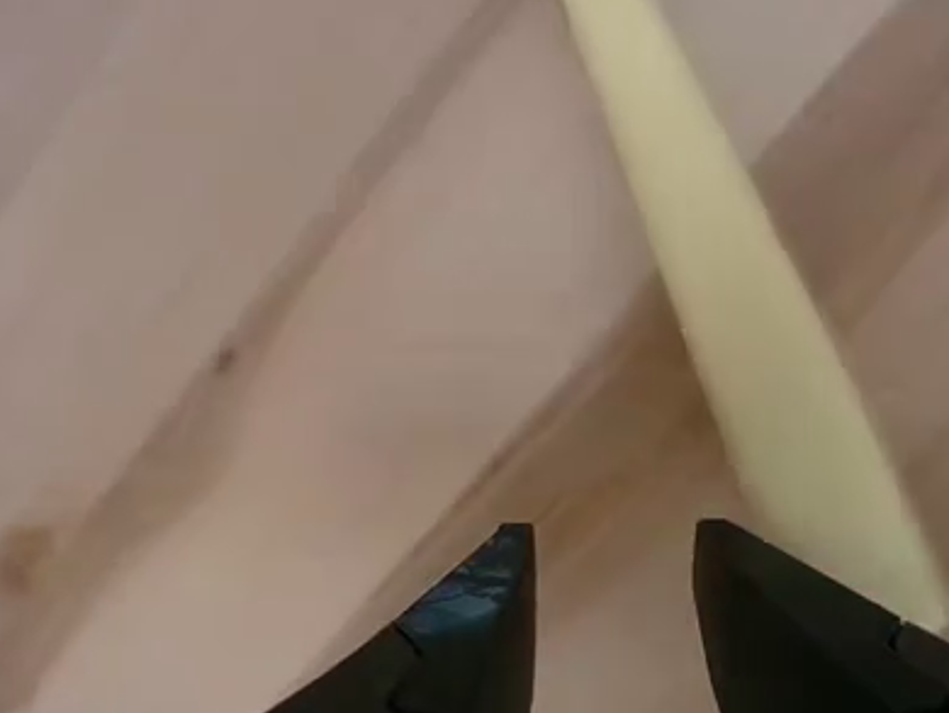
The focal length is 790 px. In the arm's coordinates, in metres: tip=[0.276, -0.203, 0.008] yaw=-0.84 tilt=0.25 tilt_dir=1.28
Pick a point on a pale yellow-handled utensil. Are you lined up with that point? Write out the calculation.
Pale yellow-handled utensil: pixel (813, 468)
Spot straight below the gripper: (615, 530)
Gap right in the picture ≈ 0.028 m
Gap up in the picture ≈ 0.013 m
Picture right, in the arm's axes = (cos(yaw), sin(yaw)) = (cos(-0.84), sin(-0.84)) = (0.667, -0.745)
Picture up, in the arm's axes = (-sin(yaw), cos(yaw)) = (0.745, 0.667)
Move = gap right * picture right + gap up * picture up = 0.028 * (0.667, -0.745) + 0.013 * (0.745, 0.667) = (0.028, -0.012) m
New position = tip + move = (0.276, -0.203) + (0.028, -0.012) = (0.304, -0.215) m
Distance to move = sqrt(0.028^2 + (-0.012)^2) = 0.030 m
Lined up (within 0.02 m)? 0.030 >= 0.02, so no
